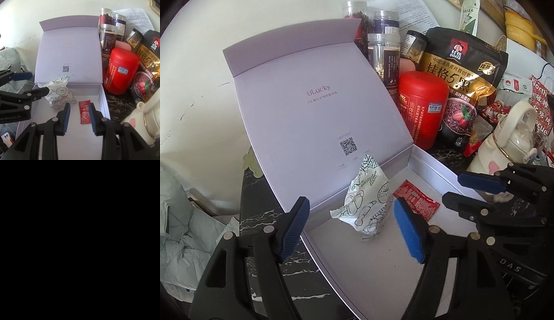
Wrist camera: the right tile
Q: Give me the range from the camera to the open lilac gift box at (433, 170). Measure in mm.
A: Approximately 228 mm.
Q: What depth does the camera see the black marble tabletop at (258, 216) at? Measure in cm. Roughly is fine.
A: Estimated at 22 cm.
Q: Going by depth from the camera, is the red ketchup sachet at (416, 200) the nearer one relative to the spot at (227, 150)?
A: Yes.
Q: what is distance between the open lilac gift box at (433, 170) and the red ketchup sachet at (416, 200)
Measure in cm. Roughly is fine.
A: That's roughly 6 cm.
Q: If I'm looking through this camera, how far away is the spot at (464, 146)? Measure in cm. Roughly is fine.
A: Looks like 29 cm.
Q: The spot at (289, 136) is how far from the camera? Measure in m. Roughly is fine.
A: Roughly 0.17 m.
